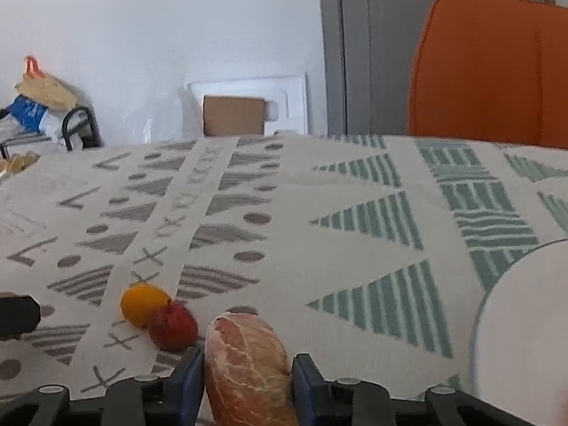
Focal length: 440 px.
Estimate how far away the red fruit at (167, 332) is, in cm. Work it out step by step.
True span ≈ 2.4 cm
Endpoints: (153, 342), (192, 316)
Span in pixels = √((192 - 153)² + (342 - 316)²) = 47 px
Depth = focal length · true span / span in pixels = 440 · 2.4 / 47 = 22.5 cm
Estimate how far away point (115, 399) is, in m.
0.085
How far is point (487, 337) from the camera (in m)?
0.151
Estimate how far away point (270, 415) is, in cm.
11.5
